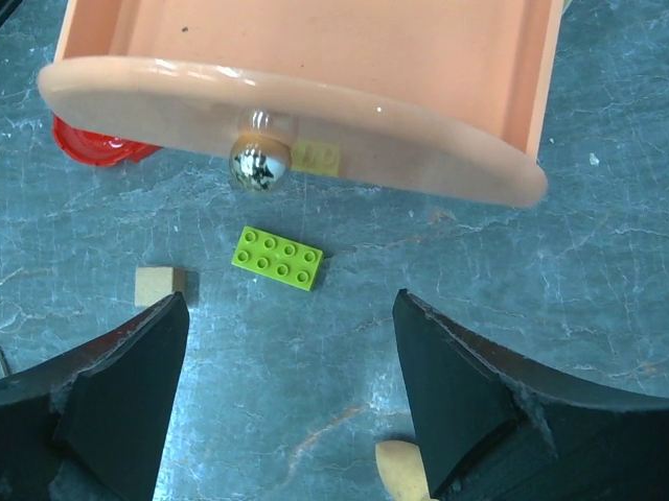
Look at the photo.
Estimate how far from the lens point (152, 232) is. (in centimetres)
Roughly 36.5 cm.

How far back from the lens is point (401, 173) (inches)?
Roughly 6.8 in.

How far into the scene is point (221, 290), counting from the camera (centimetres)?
Roughly 35.6 cm.

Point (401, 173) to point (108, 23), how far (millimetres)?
Roughly 145 mm.

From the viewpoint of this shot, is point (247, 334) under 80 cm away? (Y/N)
Y.

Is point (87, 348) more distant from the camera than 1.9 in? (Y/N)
Y.

